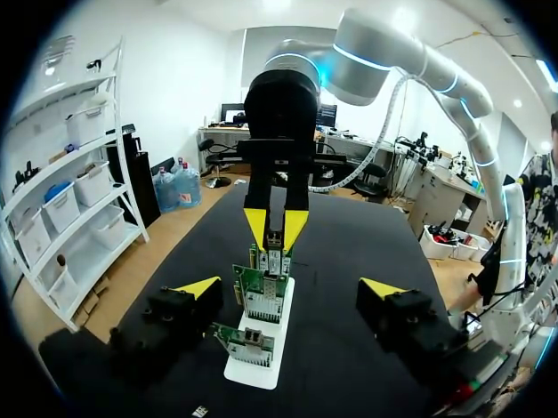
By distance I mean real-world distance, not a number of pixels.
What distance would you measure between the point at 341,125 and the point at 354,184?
3.869ft

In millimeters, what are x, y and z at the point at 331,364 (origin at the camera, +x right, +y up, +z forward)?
(80, -248, 213)

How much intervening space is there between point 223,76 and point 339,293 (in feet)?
11.54

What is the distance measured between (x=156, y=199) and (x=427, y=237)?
2790 millimetres

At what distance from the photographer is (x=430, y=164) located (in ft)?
5.10

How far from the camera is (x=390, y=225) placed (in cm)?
55.1

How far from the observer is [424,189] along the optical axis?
1.59m

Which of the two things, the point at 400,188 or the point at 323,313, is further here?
the point at 400,188

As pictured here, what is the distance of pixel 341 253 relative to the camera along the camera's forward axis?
440mm

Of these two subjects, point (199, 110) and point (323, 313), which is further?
point (199, 110)

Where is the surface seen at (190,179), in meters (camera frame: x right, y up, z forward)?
(-0.945, 0.317, 1.812)

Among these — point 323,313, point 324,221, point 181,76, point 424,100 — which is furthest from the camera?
point 424,100

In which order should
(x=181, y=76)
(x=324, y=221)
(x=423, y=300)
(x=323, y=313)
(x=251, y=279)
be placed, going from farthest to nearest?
(x=181, y=76) > (x=324, y=221) > (x=323, y=313) > (x=251, y=279) > (x=423, y=300)

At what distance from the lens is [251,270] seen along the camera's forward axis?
0.664 ft

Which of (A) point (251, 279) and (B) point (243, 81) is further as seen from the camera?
(B) point (243, 81)

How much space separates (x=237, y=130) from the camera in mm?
2443

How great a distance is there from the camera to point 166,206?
1.79 metres

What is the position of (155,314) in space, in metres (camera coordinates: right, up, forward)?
(-0.054, -0.044, 0.057)

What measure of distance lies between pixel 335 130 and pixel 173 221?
7.706 ft

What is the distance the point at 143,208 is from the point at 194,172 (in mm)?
673

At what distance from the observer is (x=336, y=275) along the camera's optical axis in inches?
15.02

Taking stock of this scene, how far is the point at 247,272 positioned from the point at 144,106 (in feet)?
7.32

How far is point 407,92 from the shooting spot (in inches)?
76.88
